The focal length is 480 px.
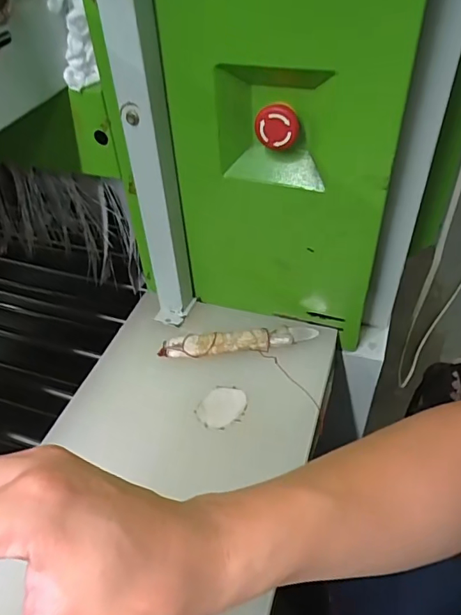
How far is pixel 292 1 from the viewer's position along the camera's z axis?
23.3cm

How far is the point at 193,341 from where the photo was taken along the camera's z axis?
0.512 metres

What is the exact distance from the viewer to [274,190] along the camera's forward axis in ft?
1.447

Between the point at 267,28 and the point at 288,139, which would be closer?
the point at 267,28

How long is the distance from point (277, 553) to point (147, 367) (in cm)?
30.2

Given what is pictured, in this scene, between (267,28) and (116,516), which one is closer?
(116,516)

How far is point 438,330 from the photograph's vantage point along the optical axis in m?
1.493

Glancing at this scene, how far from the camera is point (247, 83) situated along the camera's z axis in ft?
1.318

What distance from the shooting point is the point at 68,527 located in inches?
7.10

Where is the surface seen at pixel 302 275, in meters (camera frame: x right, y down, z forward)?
(0.075, -0.034, 0.505)

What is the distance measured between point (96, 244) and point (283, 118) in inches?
11.77

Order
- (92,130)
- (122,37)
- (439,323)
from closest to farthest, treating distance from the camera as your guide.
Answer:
(122,37) < (92,130) < (439,323)

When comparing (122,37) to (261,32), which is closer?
(261,32)

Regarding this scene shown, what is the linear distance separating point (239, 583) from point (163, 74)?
0.375 m

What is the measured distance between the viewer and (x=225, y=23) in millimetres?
311

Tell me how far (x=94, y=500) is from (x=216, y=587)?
0.066m

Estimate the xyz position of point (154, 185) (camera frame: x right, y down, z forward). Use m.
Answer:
(-0.070, -0.112, 0.443)

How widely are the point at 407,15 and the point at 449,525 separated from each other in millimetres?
306

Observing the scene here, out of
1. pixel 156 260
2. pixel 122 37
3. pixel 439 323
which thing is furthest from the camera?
pixel 439 323

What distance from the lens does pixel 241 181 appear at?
0.450 meters

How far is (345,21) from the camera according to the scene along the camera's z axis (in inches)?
10.30

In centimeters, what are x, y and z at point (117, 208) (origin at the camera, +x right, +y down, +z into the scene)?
(-13.0, -11.4, 55.4)

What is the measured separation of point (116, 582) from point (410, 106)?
369 millimetres
